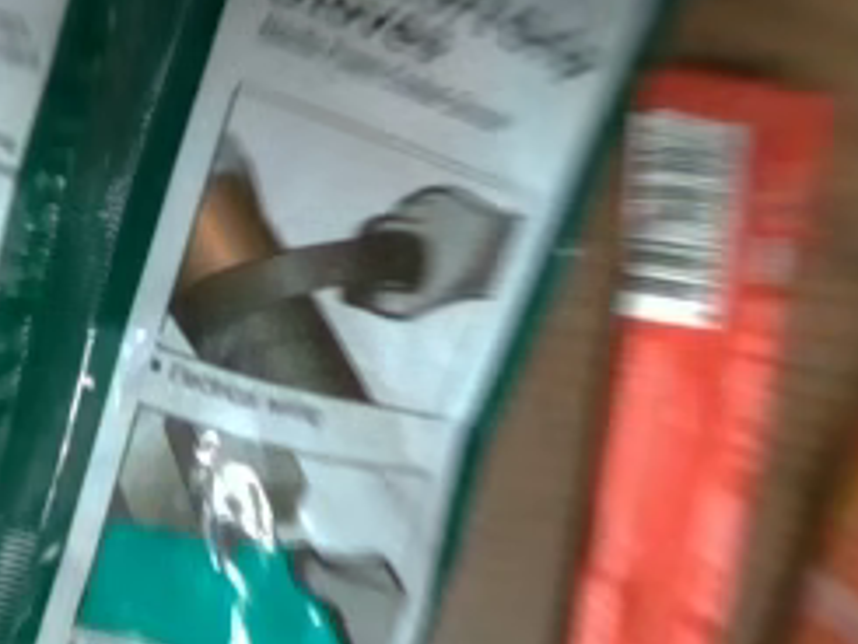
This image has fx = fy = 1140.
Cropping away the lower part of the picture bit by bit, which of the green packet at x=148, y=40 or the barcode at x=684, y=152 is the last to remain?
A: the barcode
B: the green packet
B
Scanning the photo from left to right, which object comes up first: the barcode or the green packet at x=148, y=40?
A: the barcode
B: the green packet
B
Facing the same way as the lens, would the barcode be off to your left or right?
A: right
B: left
A
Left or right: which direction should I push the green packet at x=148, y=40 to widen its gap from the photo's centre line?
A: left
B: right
A
